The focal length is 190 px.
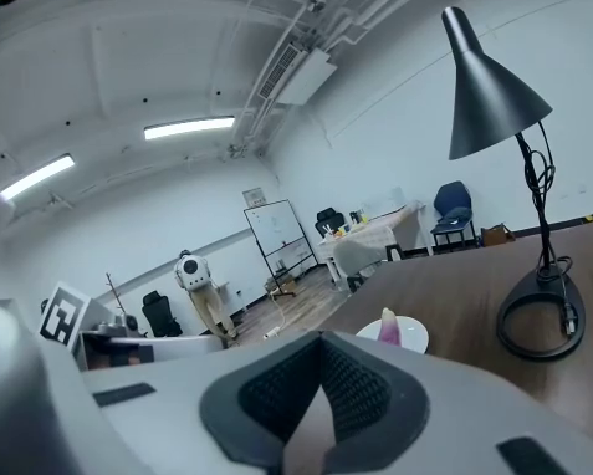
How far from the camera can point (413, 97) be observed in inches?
65.07

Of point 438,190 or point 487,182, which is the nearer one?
point 487,182

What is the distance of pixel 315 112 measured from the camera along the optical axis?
289.1 centimetres

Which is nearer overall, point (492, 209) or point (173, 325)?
point (492, 209)

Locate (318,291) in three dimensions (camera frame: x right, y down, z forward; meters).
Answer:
(0.337, 0.845, 2.849)

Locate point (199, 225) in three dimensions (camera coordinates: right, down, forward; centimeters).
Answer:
(-189.9, -23.5, 356.4)

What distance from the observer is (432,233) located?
1660mm

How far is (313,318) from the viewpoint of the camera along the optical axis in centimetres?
210.6

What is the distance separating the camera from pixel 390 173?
7.303 ft

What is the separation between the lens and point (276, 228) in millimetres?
3717

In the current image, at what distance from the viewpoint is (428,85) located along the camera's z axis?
1.459 meters

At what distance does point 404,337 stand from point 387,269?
1.223 ft

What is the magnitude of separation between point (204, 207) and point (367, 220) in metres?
3.142

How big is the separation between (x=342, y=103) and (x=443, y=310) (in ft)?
10.063

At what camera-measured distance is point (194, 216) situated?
139.88 inches

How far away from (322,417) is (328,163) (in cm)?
323.3

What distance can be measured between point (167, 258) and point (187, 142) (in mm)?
2136

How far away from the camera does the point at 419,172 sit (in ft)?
6.289

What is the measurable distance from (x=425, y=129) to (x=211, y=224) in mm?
3827

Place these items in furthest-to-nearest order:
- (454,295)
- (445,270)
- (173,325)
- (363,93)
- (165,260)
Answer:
(165,260), (173,325), (363,93), (445,270), (454,295)

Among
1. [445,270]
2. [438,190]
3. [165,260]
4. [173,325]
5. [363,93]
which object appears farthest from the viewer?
[165,260]

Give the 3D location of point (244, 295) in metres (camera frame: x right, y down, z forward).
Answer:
(-1.059, 1.142, 3.667)

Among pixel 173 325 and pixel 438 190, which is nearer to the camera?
pixel 438 190
